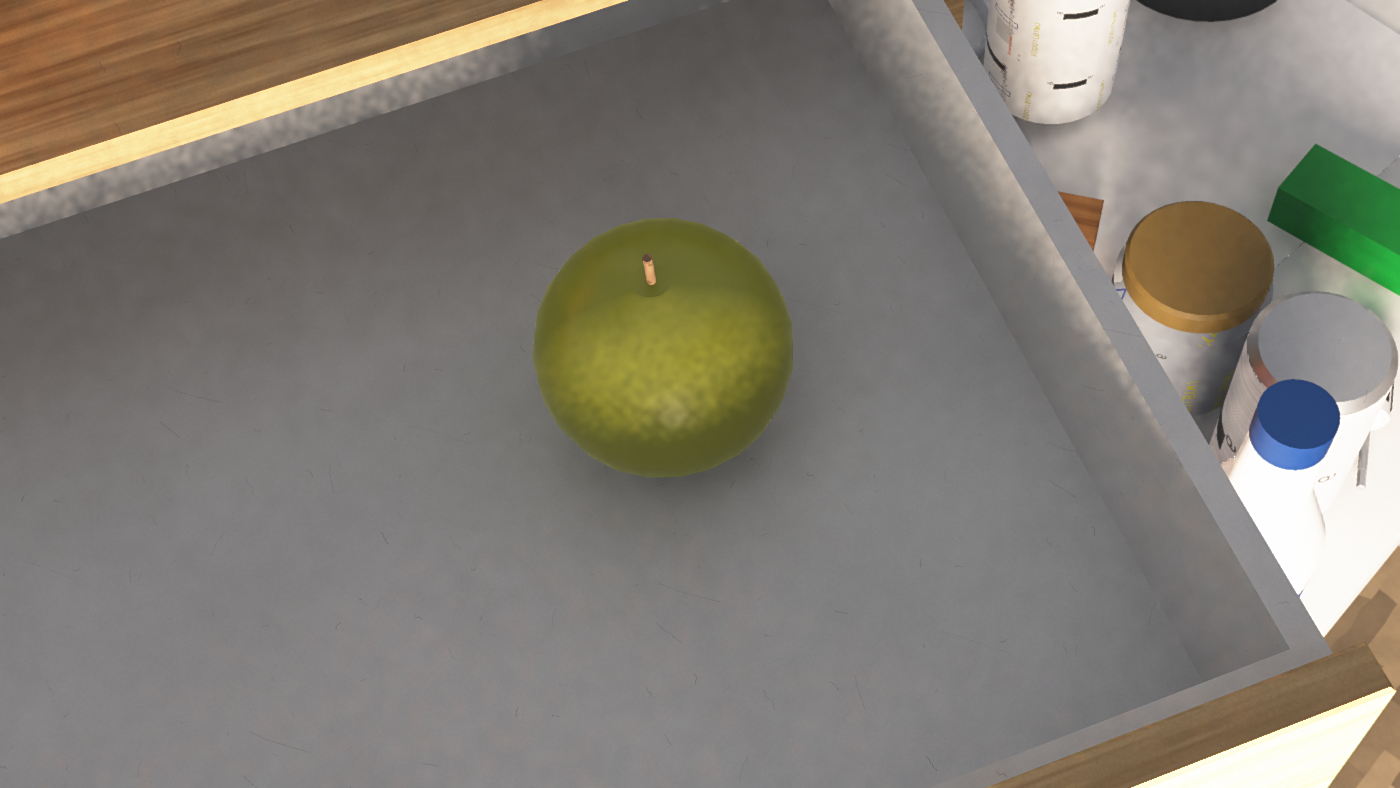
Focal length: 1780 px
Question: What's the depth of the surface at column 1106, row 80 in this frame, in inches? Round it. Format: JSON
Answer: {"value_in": 40}

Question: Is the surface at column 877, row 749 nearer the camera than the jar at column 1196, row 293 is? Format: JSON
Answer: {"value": true}

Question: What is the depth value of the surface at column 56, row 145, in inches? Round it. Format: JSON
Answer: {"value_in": 18}

